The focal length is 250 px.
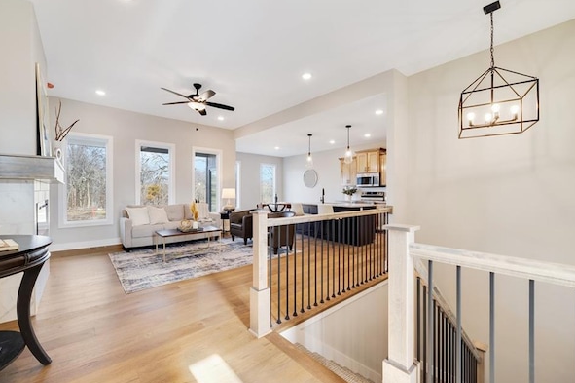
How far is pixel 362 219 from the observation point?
503 centimetres

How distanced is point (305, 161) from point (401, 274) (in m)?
8.64

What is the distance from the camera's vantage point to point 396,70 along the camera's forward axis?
368 centimetres

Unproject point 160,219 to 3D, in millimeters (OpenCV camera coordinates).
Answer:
(-2720, 596, 5211)

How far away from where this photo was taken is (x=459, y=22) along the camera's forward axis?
2695 mm

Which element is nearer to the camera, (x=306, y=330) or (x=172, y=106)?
(x=306, y=330)

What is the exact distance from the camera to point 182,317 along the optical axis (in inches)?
93.8

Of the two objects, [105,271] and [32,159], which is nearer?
[32,159]

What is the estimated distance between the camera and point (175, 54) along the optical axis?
10.5 feet

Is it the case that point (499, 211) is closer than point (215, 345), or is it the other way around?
point (215, 345)

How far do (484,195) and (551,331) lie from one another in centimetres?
162

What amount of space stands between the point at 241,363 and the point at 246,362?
38mm

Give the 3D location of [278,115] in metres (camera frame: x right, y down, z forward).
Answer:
(-0.20, -1.71, 5.56)

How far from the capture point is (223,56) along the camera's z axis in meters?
3.25

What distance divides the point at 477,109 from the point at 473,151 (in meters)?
0.56

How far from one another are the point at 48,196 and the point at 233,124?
4.05 metres

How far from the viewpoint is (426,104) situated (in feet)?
12.1

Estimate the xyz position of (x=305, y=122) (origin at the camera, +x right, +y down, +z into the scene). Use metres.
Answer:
(0.39, -1.50, 5.35)

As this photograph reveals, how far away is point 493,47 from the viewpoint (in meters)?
3.15

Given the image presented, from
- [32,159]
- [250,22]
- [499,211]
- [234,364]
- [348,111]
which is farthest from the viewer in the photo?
[348,111]

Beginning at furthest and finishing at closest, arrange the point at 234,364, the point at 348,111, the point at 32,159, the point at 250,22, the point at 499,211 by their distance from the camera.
the point at 348,111, the point at 499,211, the point at 250,22, the point at 32,159, the point at 234,364

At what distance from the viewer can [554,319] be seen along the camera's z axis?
2814 millimetres

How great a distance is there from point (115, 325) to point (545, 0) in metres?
5.01
